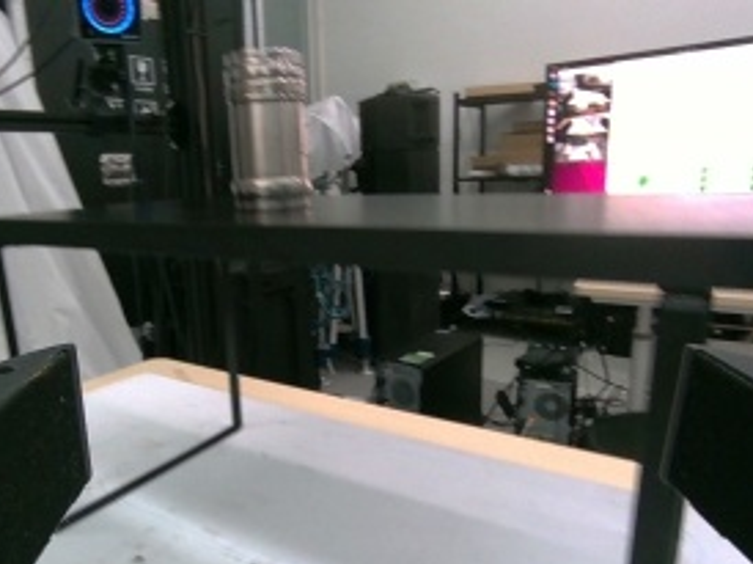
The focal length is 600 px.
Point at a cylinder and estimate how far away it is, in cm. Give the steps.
Position in the image: (265, 70)
Endpoints: (233, 131), (304, 126)
Apparent size = √((304 − 233)² + (131 − 126)²) = 71 px
Actual size ≈ 3.7 cm
Depth = focal length × actual size ÷ apparent size = 600 × 3.7 ÷ 71 = 31.3 cm
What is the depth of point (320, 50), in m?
3.619
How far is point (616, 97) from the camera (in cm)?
147.6
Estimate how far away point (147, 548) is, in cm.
39.4
